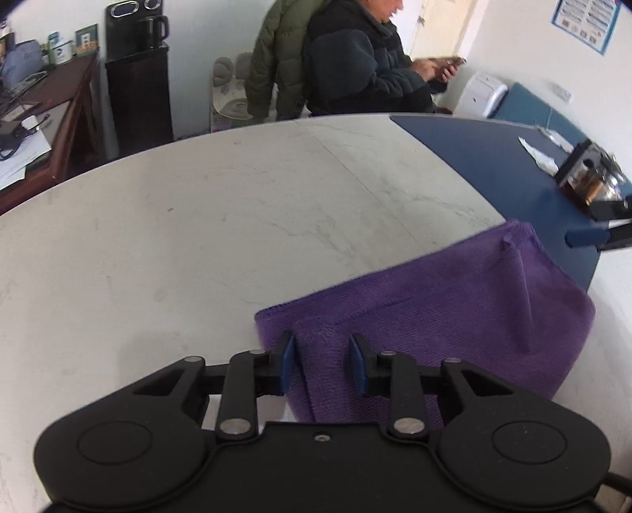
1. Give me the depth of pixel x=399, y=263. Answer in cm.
22.9 cm
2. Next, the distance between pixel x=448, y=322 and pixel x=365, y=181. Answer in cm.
16.6 cm
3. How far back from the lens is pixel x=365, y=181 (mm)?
291 mm
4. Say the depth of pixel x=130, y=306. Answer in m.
0.166 m
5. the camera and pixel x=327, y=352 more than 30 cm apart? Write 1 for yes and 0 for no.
0
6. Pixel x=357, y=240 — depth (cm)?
23.6 cm
